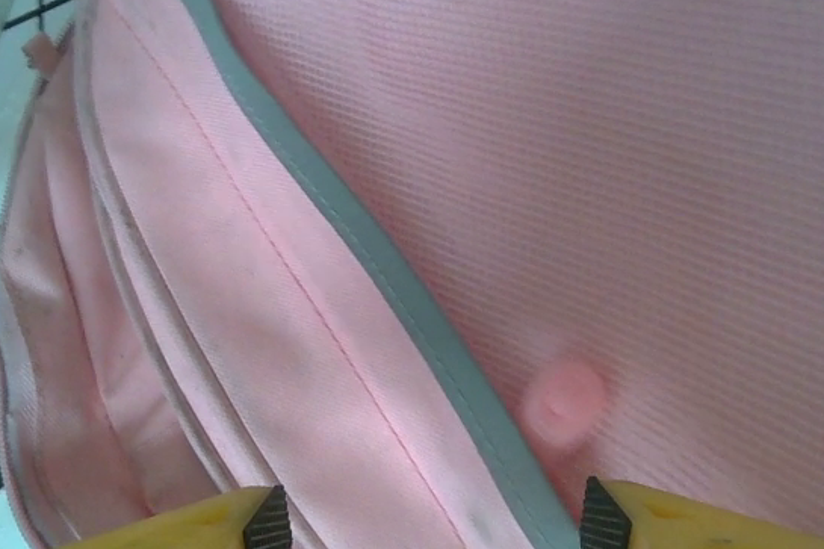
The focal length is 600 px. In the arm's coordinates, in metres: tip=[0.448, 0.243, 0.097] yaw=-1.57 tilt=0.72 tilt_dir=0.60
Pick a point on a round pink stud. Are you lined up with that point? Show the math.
Round pink stud: at (566, 395)
Where the gripper would land if lowered vertically: (494, 483)
Error right in the picture ≈ 0.014 m
Error up in the picture ≈ 0.017 m
Picture right, in the arm's axes = (cos(yaw), sin(yaw)) = (cos(-1.57), sin(-1.57)) = (0.001, -1.000)
Picture up, in the arm's axes = (-sin(yaw), cos(yaw)) = (1.000, 0.001)
Move = error right × picture right + error up × picture up = 0.014 × (0.001, -1.000) + 0.017 × (1.000, 0.001) = (0.017, -0.014) m
Target = tip + move = (0.448, 0.243) + (0.017, -0.014) = (0.465, 0.229) m
Distance to move = √(0.017² + (-0.014)²) = 0.022 m
Lined up (within 0.02 m)? 0.022 ≥ 0.02, so no
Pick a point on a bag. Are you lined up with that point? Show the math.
Bag: at (543, 153)
Where the gripper would land if lowered vertically: (494, 483)
Error right in the picture ≈ 0.013 m
Error up in the picture ≈ 0.063 m
Picture right, in the arm's axes = (cos(yaw), sin(yaw)) = (cos(-1.57), sin(-1.57)) = (0.001, -1.000)
Picture up, in the arm's axes = (-sin(yaw), cos(yaw)) = (1.000, 0.001)
Move = error right × picture right + error up × picture up = 0.013 × (0.001, -1.000) + 0.063 × (1.000, 0.001) = (0.063, -0.013) m
Target = tip + move = (0.448, 0.243) + (0.063, -0.013) = (0.511, 0.230) m
Distance to move = √(0.063² + (-0.013)²) = 0.064 m
Lined up (within 0.02 m)? 0.064 ≥ 0.02, so no
